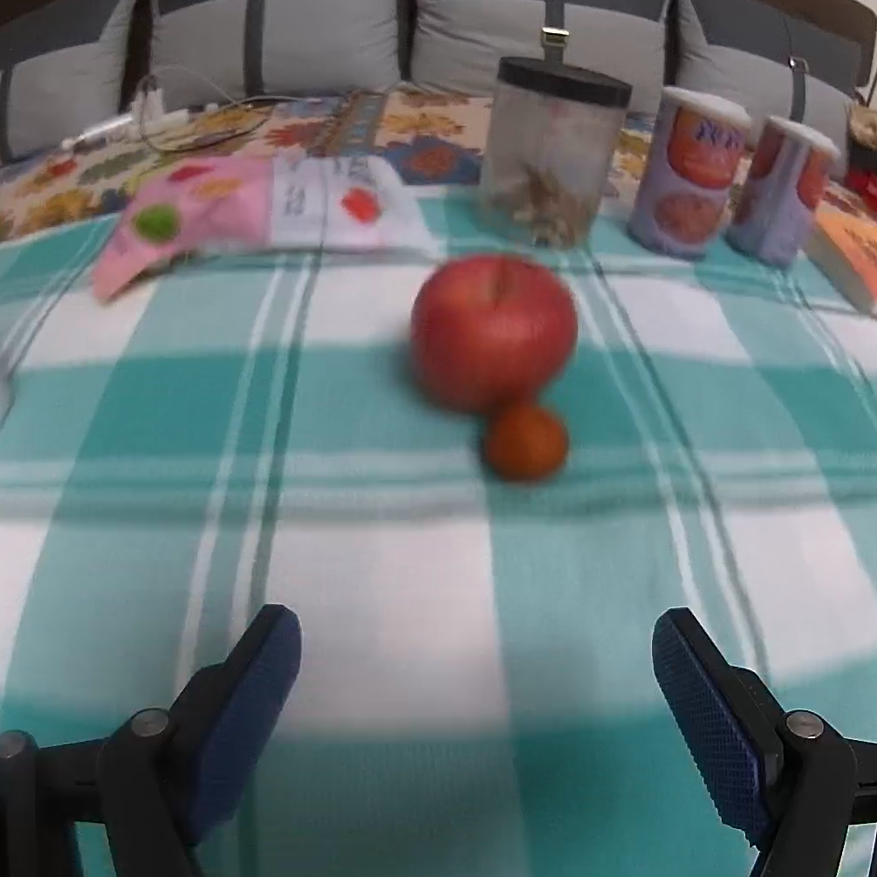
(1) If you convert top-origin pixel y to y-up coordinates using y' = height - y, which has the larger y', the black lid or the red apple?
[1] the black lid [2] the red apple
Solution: [1] the black lid
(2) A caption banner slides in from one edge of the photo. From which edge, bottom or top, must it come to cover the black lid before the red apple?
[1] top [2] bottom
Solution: [1] top
